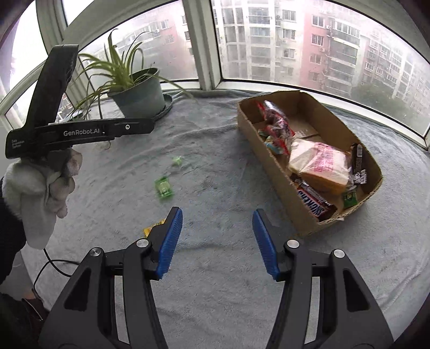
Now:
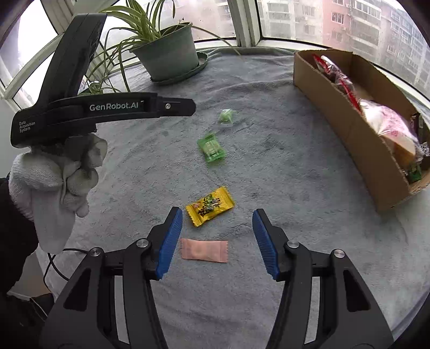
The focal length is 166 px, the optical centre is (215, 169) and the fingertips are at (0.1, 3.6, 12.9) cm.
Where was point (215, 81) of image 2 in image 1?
[174, 126]
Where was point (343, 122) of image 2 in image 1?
[267, 164]
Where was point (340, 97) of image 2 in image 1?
[262, 145]
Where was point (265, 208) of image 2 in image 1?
[198, 232]
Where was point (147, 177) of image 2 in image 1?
[119, 207]
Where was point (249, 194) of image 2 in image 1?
[187, 222]
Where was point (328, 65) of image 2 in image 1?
[267, 111]
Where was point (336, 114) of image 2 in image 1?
[262, 157]
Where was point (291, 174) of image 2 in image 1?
[219, 208]
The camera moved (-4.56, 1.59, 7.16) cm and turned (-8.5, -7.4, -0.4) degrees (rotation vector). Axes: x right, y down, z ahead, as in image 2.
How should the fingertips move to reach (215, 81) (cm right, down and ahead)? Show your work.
In image 1: (174, 126)
Lens distortion: too large to triangulate
Estimated depth ≈ 28.7 cm
Right of the camera ≈ -0.1 cm
Down from the camera ≈ -17.1 cm
From the fingertips = (right, down, depth) - fingertips = (-0.1, -17.1, 28.7) - (0.1, 3.6, 12.9) = (-0.2, -20.7, 15.8) cm
Would the fingertips close on that exact spot? no
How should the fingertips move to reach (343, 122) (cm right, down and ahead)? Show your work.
In image 1: (267, 164)
Lens distortion: too large to triangulate
Estimated depth ≈ 14.7 cm
Right of the camera ≈ 15.0 cm
Down from the camera ≈ -5.7 cm
From the fingertips = (right, down, depth) - fingertips = (15.0, -5.7, 14.7) - (0.1, 3.6, 12.9) = (14.9, -9.3, 1.8) cm
Would the fingertips close on that exact spot? no
